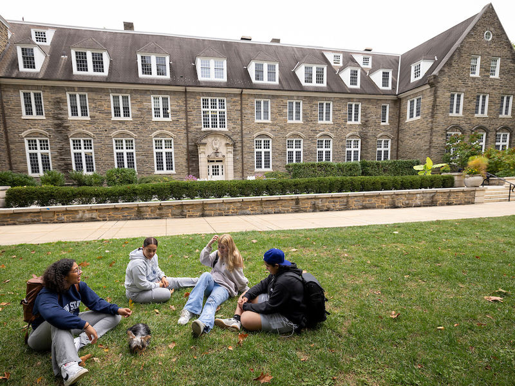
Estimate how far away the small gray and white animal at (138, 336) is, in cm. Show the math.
Edges: (139, 323), (139, 352)
Real size ≈ 31.9 cm
Size in the image = 352 - 323 = 29 px
Focal length ≈ 260 px
Depth = focal length · real size / size in the image = 260 · 31.9 / 29 = 286.0 cm
